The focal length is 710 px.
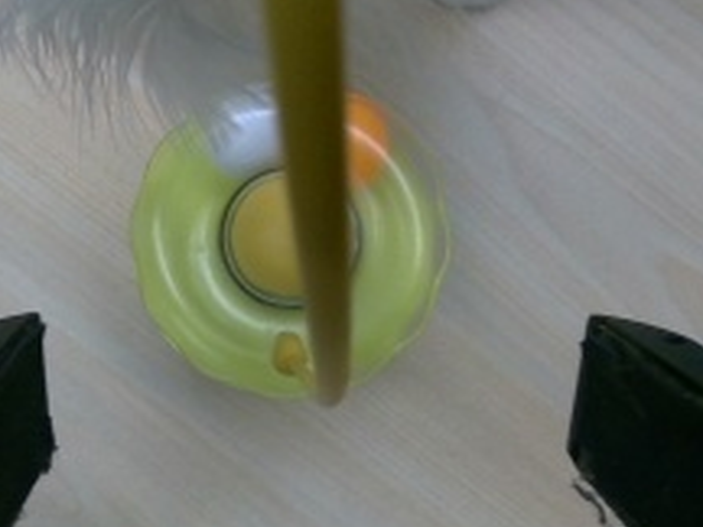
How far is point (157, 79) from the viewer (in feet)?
0.77

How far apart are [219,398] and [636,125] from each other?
17.1 cm

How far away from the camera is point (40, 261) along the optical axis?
0.23m

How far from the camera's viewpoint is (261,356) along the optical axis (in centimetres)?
18.7

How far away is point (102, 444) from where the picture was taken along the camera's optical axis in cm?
22.9

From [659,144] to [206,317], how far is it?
17.1 cm

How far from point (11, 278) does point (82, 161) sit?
0.152 ft

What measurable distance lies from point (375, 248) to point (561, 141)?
0.10 meters

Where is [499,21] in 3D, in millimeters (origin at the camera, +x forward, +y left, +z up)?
(254, -49, 82)

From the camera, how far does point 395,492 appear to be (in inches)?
9.62

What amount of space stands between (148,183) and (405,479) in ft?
0.44

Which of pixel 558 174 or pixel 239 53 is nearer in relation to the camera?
pixel 239 53

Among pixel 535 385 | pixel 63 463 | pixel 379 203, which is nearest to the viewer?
pixel 379 203

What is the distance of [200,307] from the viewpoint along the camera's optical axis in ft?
0.60

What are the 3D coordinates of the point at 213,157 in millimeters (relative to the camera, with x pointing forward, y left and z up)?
(183, 36, 27)

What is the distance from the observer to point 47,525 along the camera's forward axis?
22.5 centimetres

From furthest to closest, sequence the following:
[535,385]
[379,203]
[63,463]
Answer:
[535,385], [63,463], [379,203]

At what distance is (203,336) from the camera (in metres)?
0.18

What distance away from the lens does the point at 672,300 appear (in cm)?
26.1

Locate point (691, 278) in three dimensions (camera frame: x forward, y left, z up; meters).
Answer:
(0.263, -0.116, -0.006)

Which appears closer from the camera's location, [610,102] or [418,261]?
[418,261]
